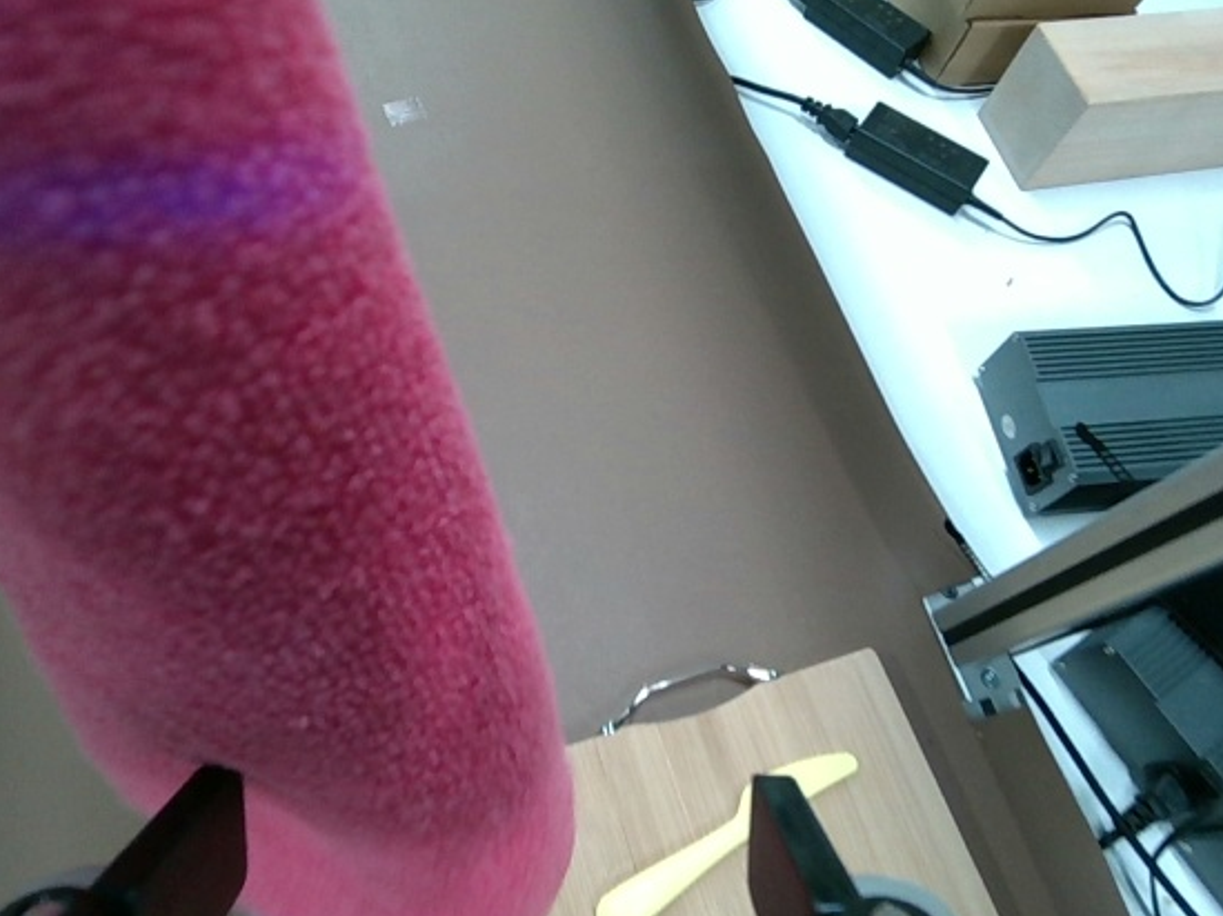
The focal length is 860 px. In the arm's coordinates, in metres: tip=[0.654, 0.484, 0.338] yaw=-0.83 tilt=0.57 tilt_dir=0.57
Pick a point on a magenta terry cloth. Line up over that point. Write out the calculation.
Magenta terry cloth: pixel (127, 276)
Going straight down, the gripper lands at: (504, 792)
Gap right in the picture: about -0.044 m
Gap up in the picture: about 0.042 m
Picture right, in the arm's axes = (cos(yaw), sin(yaw)) = (cos(-0.83), sin(-0.83)) = (0.675, -0.738)
Picture up, in the arm's axes = (-sin(yaw), cos(yaw)) = (0.738, 0.675)
Move = gap right * picture right + gap up * picture up = -0.044 * (0.675, -0.738) + 0.042 * (0.738, 0.675) = (0.001, 0.061) m
Goal = tip + move = (0.654, 0.484) + (0.001, 0.061) = (0.655, 0.545) m
Length of the move = sqrt(0.001^2 + 0.061^2) = 0.061 m
Lined up before the move (within 0.02 m)? 0.061 >= 0.02, so no
